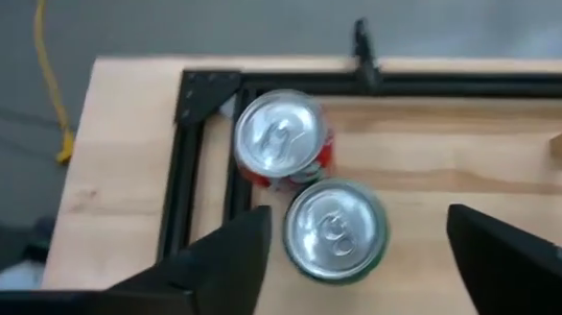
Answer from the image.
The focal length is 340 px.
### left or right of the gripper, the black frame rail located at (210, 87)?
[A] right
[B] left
[B]

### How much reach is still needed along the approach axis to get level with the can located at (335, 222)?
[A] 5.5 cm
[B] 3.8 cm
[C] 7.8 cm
[C]

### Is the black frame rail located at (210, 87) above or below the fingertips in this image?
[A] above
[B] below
[A]

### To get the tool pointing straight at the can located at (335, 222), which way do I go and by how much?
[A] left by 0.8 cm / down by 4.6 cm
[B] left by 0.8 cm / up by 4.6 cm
[A]

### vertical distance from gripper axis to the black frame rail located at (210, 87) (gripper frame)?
Up by 1.2 cm.

